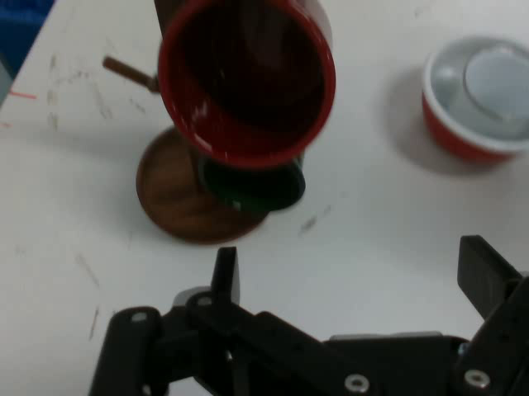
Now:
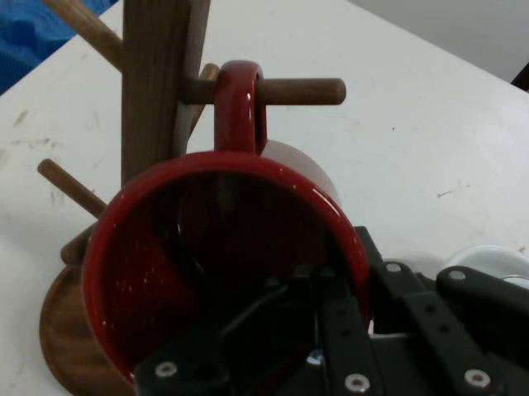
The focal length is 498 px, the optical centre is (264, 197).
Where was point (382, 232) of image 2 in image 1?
[374, 60]
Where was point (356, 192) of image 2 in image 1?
[343, 35]
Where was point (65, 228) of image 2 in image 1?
[122, 132]
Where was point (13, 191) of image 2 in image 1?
[72, 118]
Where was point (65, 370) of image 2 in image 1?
[163, 223]
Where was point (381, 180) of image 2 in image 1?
[362, 17]
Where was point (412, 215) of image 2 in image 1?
[397, 38]
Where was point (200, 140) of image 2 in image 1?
hidden
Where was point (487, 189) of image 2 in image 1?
out of view
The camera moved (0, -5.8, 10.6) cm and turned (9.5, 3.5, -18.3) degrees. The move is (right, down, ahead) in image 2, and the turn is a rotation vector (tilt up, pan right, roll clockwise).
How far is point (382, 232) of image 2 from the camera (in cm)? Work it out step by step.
Same point in image 1: (374, 60)
Lens distortion: small
With the camera's turn undone = (374, 60) rotated by (-9.5, -3.5, 18.3) degrees = (364, 180)
Parallax in y = 180 - 232 = -52 px
Pixels from centre = 180 - 197 = -17 px
Depth = (focal length * move down - pixels from centre * move ahead) / parallax = (498 * (-5.8) - (-17) * 10.6) / (-52) = (-2888.4 - (-180.2)) / (-52) = -2708.2 / (-52) = 52.1 cm
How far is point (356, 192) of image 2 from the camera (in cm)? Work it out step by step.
Same point in image 1: (343, 35)
Lens distortion: small
With the camera's turn undone = (343, 35) rotated by (-9.5, -3.5, 18.3) degrees = (342, 149)
Parallax in y = 149 - 192 = -43 px
Pixels from centre = 149 - 197 = -48 px
Depth = (focal length * move down - pixels from centre * move ahead) / parallax = (498 * (-5.8) - (-48) * 10.6) / (-43) = (-2888.4 - (-508.8)) / (-43) = -2379.6 / (-43) = 55.3 cm
